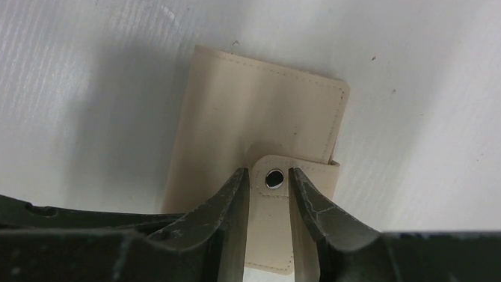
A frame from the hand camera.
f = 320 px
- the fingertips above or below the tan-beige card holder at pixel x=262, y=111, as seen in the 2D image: below
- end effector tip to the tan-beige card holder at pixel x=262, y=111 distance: 3 centimetres
